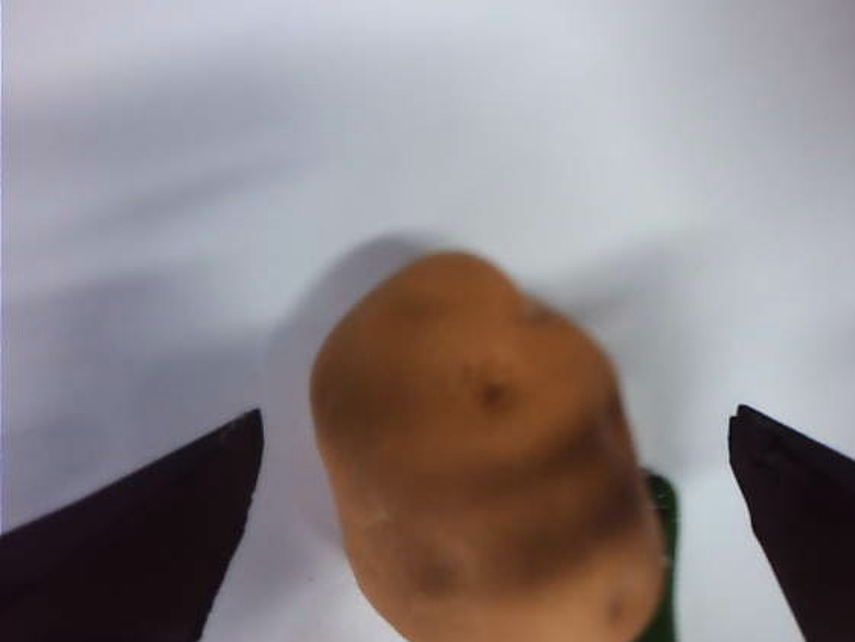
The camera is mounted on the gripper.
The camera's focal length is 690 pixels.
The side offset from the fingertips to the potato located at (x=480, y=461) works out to 0.004 m left.
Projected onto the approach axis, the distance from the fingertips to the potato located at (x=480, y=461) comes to 0.006 m.
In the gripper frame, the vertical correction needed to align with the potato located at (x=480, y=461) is 0.005 m down.
